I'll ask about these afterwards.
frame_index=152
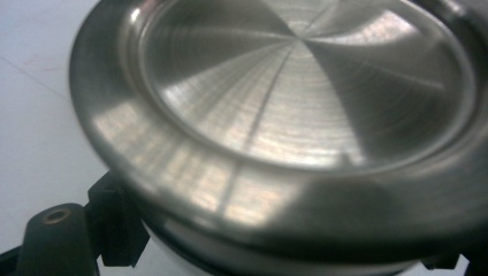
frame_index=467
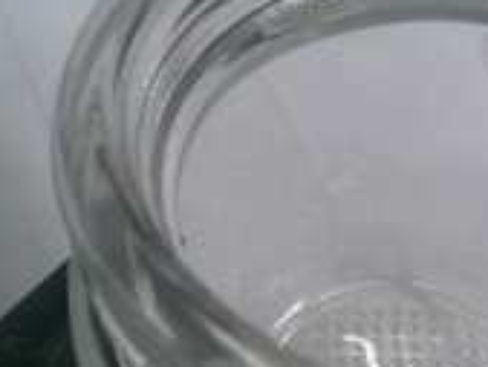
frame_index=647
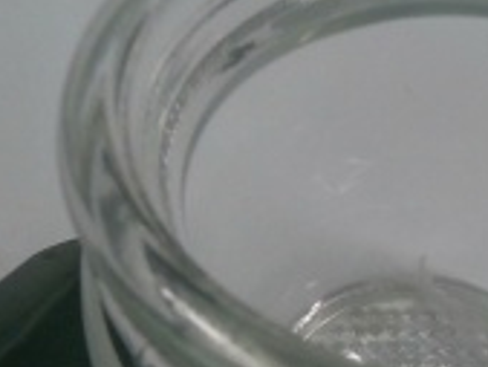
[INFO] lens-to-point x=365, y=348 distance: 12 cm
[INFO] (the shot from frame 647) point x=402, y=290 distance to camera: 14 cm
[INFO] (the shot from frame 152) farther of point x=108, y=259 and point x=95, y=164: Point x=95, y=164
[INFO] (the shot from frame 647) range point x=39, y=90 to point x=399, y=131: 11 cm
